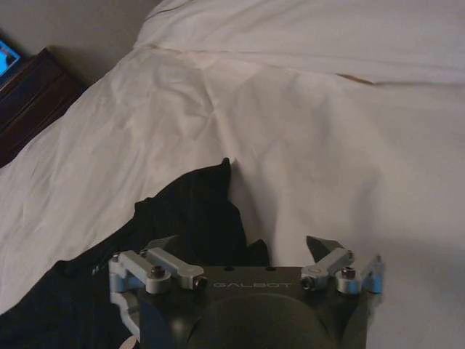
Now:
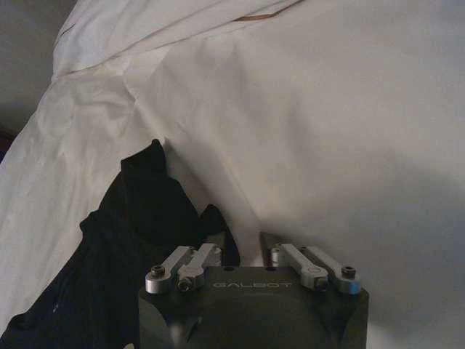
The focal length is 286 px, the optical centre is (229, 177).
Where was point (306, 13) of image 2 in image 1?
[407, 99]
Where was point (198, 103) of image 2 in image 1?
[276, 139]
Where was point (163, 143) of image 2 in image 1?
[231, 163]
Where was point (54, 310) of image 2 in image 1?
[94, 271]
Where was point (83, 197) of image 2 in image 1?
[140, 176]
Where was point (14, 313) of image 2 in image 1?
[60, 257]
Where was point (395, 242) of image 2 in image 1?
out of view
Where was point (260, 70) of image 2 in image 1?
[345, 133]
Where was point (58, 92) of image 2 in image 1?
[140, 64]
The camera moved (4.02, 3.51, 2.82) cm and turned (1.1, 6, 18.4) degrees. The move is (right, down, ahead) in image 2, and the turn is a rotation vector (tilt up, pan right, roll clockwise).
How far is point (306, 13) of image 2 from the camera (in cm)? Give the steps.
Match in image 1: (407, 99)
Lens distortion: small
Corrected for the turn = (407, 99) rotated by (-1.1, -6, -18.4) degrees = (337, 64)
Shift in y = 64 - 13 = 51 px
Pixels from centre = 64 - 177 = -113 px
Depth = (focal length · move down - pixels from centre · move ahead) / shift = (286 · 3.51 - (-113) · 2.82) / 51 = (1003.86 - (-318.66)) / 51 = 1322.52 / 51 = 25.9 cm
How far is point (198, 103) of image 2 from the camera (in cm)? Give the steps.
Match in image 1: (276, 139)
Lens distortion: small
Corrected for the turn = (276, 139) rotated by (-1.1, -6, -18.4) degrees = (233, 137)
Shift in x = 233 - 198 = 35 px
Pixels from centre = 233 - 229 = 4 px
Depth = (focal length · move right - pixels from centre · move ahead) / shift = (286 · 4.02 - 4 · 2.82) / 35 = (1149.72 - 11.28) / 35 = 1138.44 / 35 = 32.5 cm
